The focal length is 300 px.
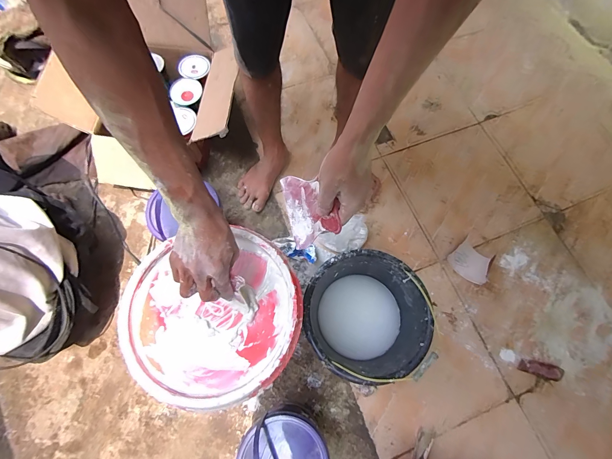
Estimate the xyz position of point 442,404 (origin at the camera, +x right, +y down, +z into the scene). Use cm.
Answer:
(35.2, 45.2, 77.9)

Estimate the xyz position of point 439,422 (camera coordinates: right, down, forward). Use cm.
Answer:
(33.8, 48.9, 76.5)

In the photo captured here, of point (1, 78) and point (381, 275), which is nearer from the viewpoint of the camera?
point (381, 275)

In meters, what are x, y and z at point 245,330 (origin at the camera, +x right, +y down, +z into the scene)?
(-0.103, 0.173, 0.518)

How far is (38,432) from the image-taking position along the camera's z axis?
0.77m

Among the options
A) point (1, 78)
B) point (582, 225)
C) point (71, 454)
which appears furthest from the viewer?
point (1, 78)

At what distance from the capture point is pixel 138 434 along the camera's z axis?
2.516ft

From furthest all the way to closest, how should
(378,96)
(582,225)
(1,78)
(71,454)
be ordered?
(1,78) → (582,225) → (71,454) → (378,96)

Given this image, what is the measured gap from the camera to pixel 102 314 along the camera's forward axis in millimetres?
846

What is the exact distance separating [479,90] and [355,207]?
109.7 cm

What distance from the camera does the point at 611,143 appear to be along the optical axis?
108.3 centimetres

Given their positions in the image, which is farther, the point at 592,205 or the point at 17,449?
the point at 592,205

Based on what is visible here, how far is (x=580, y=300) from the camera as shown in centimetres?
89.0

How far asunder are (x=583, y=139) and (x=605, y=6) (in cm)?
64.9

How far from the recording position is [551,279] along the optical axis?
0.91 m

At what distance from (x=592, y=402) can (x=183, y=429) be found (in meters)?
1.07

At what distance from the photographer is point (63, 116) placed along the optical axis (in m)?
0.83

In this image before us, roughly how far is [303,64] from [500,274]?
1025mm

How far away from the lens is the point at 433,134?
3.578 feet

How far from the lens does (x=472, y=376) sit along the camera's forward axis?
31.88 inches

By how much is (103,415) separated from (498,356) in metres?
1.07

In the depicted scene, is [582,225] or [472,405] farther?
[582,225]

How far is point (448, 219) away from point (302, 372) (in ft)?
2.10
